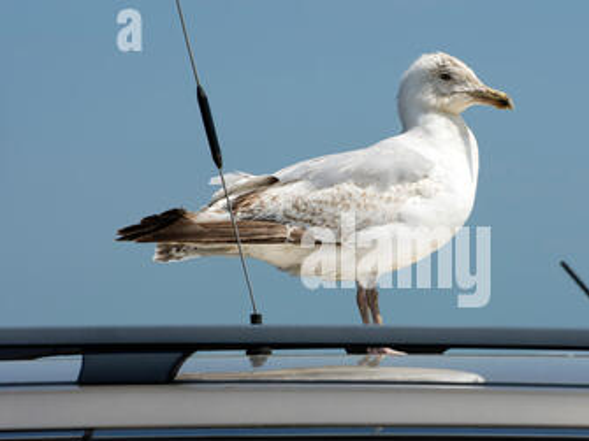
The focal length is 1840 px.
spatial distance the seagull located at x=350, y=194 to the point at x=426, y=71	0.28 m.
spatial distance the point at x=461, y=155 to the point at x=167, y=252	0.44 m.
nearer to lens (the point at x=364, y=399 / the seagull located at x=350, y=194)	The point at x=364, y=399.
the point at x=167, y=252 depth from viewpoint	2.24 m.
the point at x=426, y=71 distance to camera	2.53 m.
sensor-to-point at x=461, y=155 distance	2.45 m.
